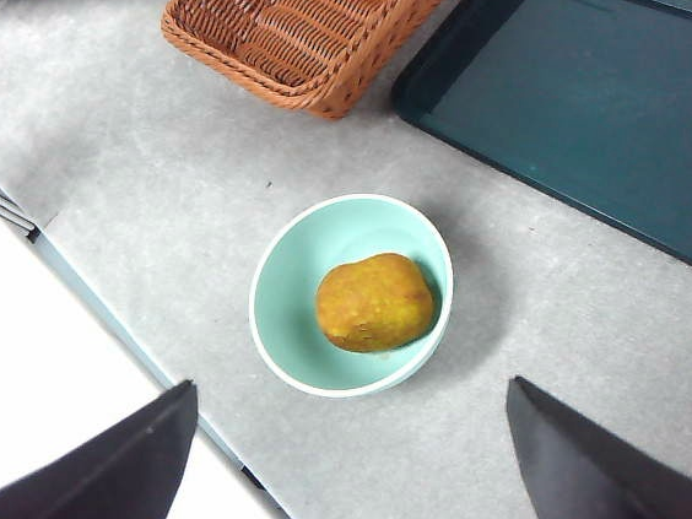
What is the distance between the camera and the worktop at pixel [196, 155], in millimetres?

Close to 461 mm.

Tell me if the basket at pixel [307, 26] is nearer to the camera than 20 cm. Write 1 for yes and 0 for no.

0

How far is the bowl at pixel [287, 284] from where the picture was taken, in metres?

It's 0.35 m away.

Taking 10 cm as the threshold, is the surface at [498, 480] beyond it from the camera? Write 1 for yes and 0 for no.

1

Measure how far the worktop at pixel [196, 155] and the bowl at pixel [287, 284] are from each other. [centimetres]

Close to 17 cm.

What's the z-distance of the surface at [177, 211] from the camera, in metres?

I'd estimate 0.44 m.

